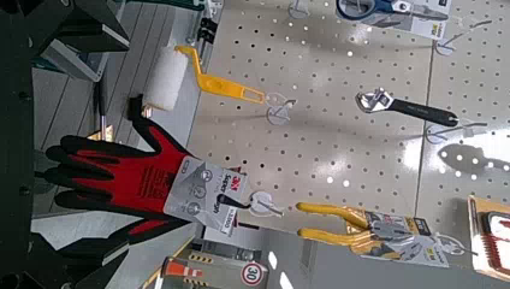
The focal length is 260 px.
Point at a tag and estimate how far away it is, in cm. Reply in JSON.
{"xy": [205, 181], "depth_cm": 32.6}
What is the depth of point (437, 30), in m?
0.400
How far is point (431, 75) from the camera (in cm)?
47.7
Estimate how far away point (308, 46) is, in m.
0.466
